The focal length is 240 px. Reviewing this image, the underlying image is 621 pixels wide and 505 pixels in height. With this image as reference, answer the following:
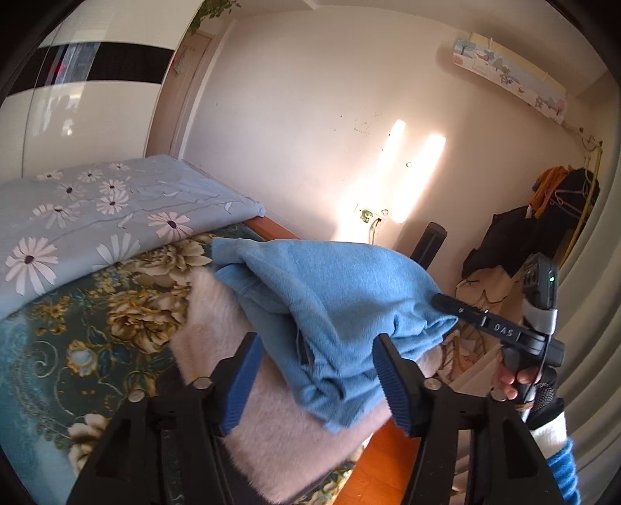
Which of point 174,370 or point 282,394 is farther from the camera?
point 174,370

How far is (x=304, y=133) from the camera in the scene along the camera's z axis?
2070 mm

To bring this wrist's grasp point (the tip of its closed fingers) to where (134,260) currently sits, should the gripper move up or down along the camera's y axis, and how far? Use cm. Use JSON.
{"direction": "up", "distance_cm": 7.7}

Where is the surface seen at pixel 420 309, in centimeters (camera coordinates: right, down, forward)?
(11.4, 3.7, 23.8)

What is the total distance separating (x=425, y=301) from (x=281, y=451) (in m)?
0.214

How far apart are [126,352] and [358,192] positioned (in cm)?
206.4

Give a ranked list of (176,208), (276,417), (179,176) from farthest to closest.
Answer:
1. (179,176)
2. (176,208)
3. (276,417)

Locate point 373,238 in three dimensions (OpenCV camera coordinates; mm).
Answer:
(533, -331, 2111)

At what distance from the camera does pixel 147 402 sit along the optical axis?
0.063 meters

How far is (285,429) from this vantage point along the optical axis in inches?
6.71

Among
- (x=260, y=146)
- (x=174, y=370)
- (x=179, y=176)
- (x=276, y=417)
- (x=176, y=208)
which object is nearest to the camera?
(x=276, y=417)

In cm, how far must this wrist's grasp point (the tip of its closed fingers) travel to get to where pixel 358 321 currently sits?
7.5

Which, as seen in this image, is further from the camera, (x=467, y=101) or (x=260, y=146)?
(x=260, y=146)

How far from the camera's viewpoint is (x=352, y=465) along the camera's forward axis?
36.2 centimetres

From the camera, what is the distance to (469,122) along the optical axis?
1.365 m

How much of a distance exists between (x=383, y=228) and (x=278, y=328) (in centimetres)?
200.6

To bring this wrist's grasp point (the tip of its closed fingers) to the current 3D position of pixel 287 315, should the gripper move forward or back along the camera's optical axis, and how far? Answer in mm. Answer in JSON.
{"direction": "forward", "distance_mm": 72}

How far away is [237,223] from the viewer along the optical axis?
0.859 m

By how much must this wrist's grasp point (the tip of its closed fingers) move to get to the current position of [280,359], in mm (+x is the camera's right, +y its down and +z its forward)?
(-27, 33, 54)

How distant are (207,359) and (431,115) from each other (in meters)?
2.201

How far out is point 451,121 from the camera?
143.8cm

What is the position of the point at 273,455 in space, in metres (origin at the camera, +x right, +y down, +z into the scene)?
(-0.033, 0.146, 0.153)

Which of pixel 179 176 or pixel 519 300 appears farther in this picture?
pixel 519 300

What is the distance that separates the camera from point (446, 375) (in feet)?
4.129

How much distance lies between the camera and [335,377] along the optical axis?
0.172 metres

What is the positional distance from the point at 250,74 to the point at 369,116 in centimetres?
159.5

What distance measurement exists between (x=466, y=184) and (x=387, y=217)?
775mm
